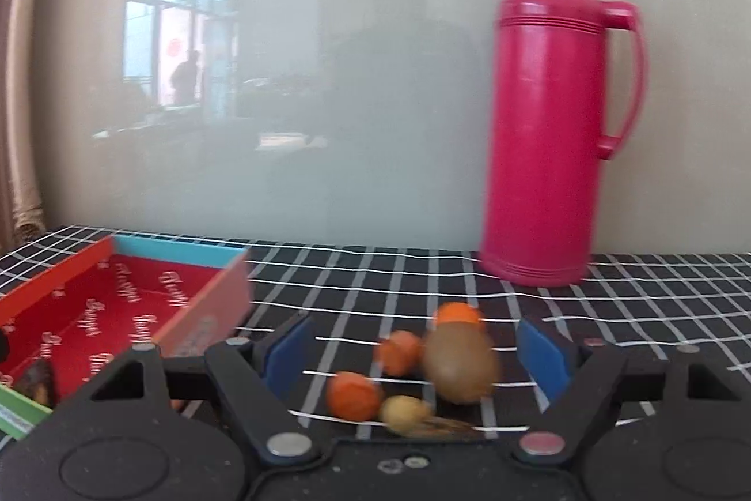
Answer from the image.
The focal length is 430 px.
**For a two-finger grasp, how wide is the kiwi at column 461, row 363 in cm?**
4.9 centimeters

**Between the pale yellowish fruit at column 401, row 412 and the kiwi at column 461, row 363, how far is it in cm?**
5.0 centimeters

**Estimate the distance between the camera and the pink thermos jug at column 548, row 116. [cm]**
40.4 centimeters

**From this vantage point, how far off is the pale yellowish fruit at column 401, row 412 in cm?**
22.6 centimeters

